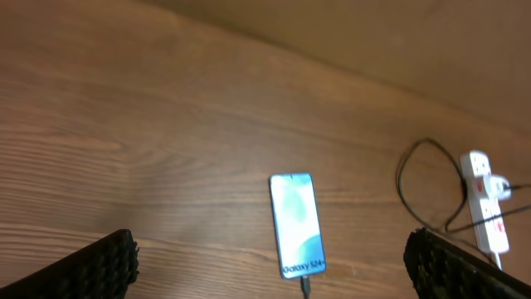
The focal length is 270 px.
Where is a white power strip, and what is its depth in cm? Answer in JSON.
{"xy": [491, 235], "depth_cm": 54.2}
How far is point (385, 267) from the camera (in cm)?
47.0
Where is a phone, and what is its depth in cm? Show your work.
Pixel: (299, 240)
Opposite edges: (291, 174), (304, 275)
Span in the image = sqrt((304 - 291)^2 + (275 - 174)^2) = 102 px
Actual span: about 15.7 cm
Depth = focal length * actual span / span in the image = 270 * 15.7 / 102 = 41.6 cm
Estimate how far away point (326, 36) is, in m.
0.497
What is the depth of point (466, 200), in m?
0.579
